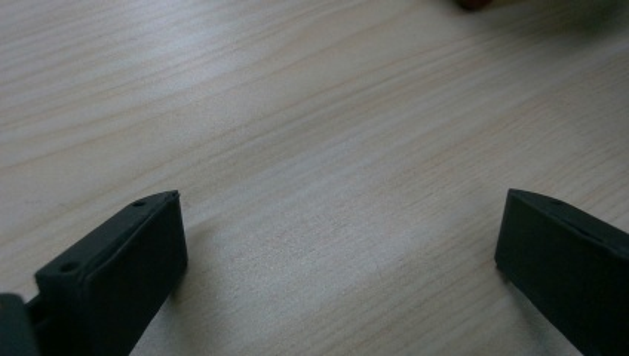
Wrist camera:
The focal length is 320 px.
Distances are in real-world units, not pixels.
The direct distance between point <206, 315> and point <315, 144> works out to 3.1 inches.
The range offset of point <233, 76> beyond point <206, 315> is 1.9 inches.
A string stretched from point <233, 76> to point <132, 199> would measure 2.9 inches.
